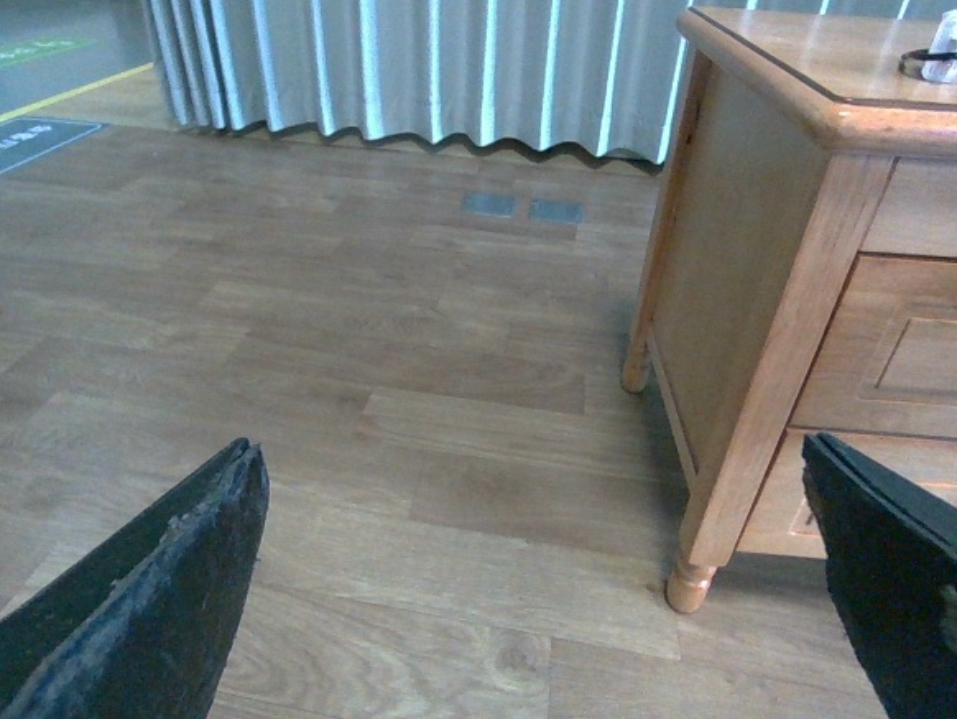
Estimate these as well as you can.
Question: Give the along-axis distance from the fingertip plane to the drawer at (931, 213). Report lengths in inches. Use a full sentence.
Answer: The gripper's remaining advance to be level with the drawer at (931, 213) is 12.3 in.

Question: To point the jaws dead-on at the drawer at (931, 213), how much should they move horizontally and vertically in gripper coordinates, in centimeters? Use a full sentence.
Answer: The gripper should go 28.5 cm to the right and 7.1 cm down.

